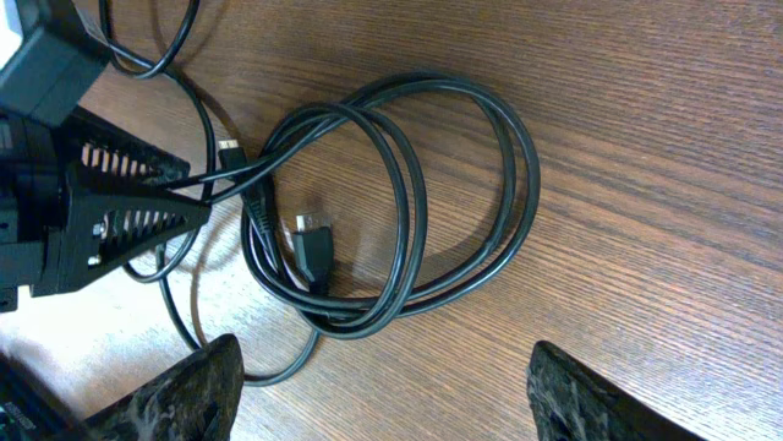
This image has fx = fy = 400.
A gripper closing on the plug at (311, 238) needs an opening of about 22 millimetres.
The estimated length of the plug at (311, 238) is 47 millimetres.
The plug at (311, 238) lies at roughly 226 millimetres from the camera.
